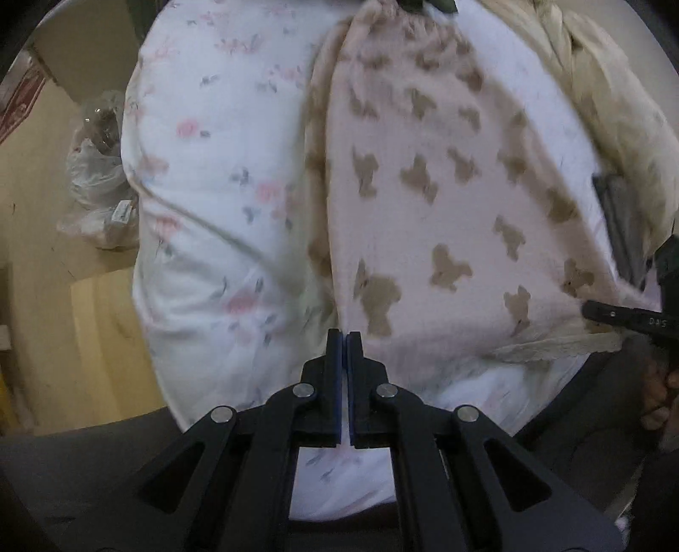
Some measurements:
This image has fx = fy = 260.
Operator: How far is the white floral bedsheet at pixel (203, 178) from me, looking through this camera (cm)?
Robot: About 13.7 centimetres
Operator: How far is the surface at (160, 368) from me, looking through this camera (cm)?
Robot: About 12.6 centimetres
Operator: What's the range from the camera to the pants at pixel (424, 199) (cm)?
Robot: About 16.3 centimetres
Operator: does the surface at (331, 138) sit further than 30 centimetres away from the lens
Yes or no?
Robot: No
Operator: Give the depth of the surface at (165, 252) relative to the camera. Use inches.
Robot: About 5.0 inches
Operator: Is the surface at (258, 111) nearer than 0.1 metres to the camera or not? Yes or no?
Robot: No
